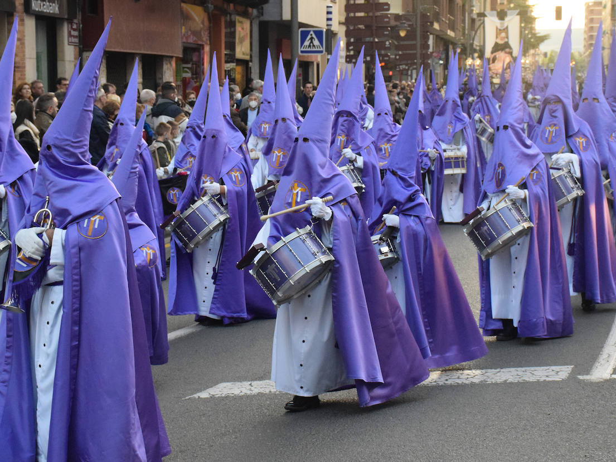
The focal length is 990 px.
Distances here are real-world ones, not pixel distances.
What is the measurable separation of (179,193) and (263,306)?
351 cm

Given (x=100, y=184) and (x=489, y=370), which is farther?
(x=489, y=370)

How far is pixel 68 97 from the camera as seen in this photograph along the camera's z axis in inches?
184

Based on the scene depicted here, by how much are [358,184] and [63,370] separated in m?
4.81

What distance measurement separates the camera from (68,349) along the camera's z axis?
4.54 meters

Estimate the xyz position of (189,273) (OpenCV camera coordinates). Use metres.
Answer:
(-1.05, 0.37, 8.79)

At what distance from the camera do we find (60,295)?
4.64 metres

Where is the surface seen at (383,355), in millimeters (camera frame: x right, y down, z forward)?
(452, 747, 5956)

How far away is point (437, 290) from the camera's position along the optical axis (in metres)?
6.75

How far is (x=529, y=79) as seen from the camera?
213 ft

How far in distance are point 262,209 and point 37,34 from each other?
9.39 m

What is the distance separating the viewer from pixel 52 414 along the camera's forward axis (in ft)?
14.7

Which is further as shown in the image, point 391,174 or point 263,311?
point 263,311

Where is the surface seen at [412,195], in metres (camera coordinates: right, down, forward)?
(0.70, -0.24, 6.65)

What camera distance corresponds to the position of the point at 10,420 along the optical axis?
15.1 ft

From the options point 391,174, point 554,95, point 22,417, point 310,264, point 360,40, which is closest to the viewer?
point 22,417

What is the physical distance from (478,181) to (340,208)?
10.4 meters

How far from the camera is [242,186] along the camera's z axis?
892 cm

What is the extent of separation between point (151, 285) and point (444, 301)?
198cm

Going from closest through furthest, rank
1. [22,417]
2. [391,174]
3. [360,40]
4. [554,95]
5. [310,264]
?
[22,417], [310,264], [391,174], [554,95], [360,40]

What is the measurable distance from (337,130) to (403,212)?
16.1 feet

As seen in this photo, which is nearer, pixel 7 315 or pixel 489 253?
pixel 7 315

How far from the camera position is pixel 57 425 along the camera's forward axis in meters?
4.46
